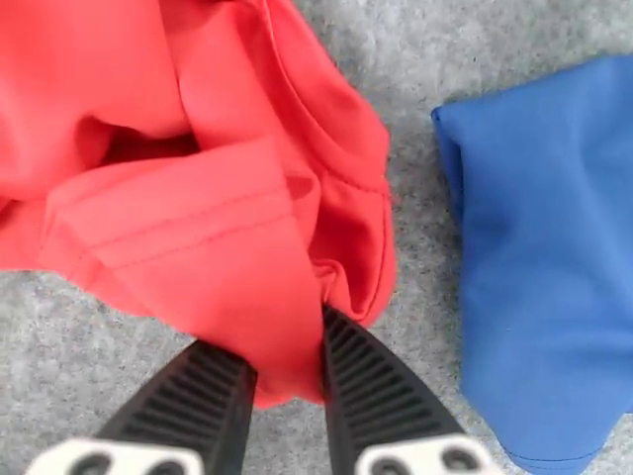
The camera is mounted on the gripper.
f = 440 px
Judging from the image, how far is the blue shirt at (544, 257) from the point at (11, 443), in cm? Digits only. 23.6
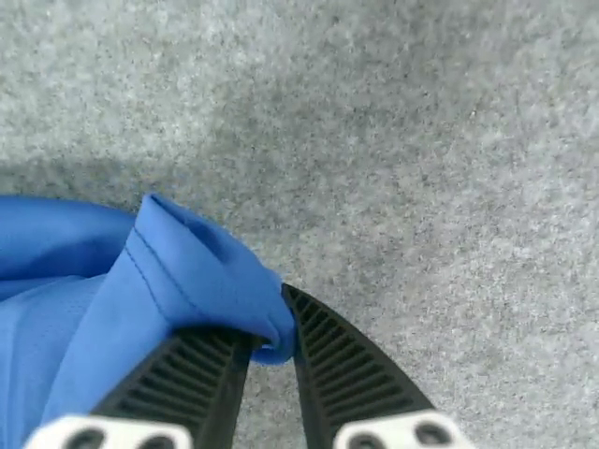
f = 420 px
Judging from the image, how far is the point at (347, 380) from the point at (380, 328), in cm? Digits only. 9.7
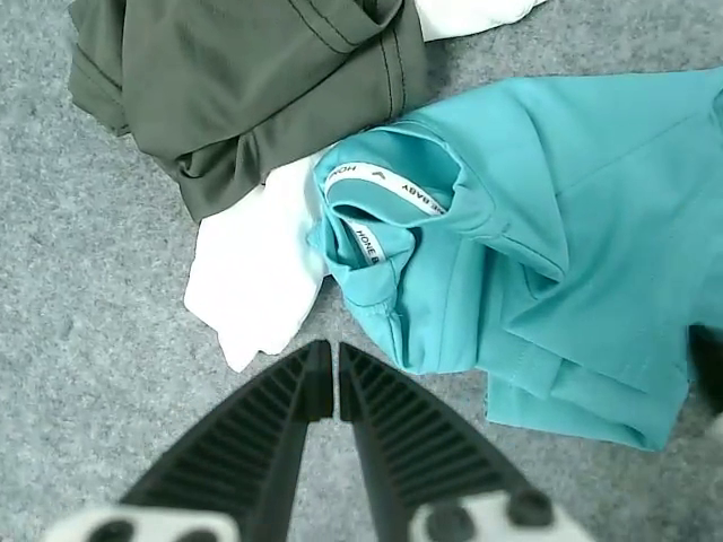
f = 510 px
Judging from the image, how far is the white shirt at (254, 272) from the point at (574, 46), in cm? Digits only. 19.1
